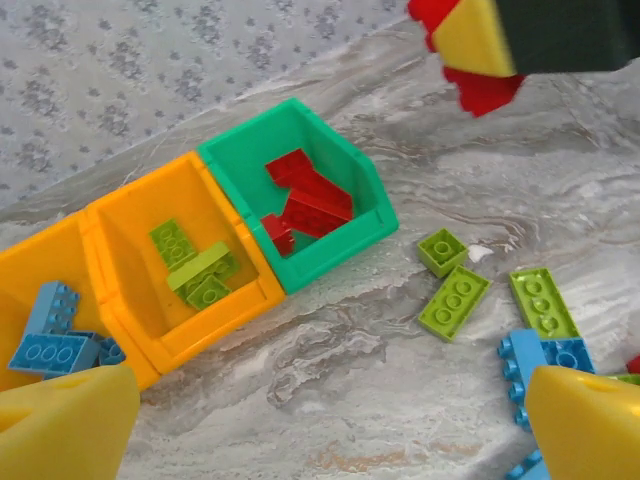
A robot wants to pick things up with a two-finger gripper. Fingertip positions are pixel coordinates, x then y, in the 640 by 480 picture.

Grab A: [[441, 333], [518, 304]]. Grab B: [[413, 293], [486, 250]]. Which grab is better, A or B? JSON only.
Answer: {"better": "B", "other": "finger_hits_object"}

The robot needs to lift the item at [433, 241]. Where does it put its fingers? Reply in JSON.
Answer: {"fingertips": [[406, 254], [479, 323]]}

